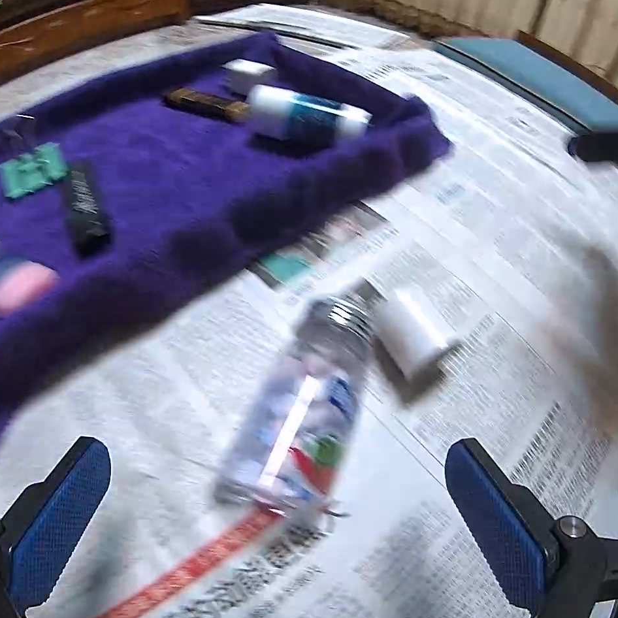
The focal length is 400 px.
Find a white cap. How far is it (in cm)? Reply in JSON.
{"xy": [413, 330], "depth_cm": 15.4}
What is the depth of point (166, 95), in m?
0.279
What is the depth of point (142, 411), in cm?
15.3
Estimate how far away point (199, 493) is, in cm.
13.7
